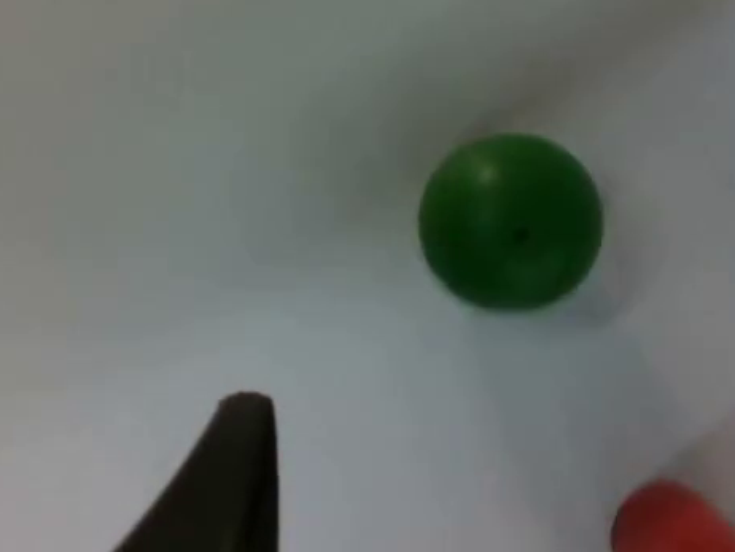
object width the ball: 1.7 inches
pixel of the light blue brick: Light blue brick not visible
